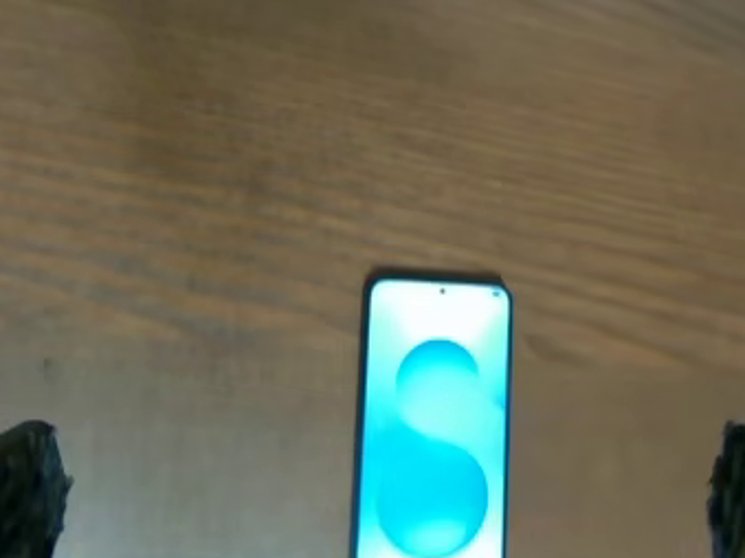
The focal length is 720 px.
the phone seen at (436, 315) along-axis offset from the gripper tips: 21.7 centimetres
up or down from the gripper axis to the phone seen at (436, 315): down
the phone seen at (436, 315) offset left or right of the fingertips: right by 1.7 centimetres
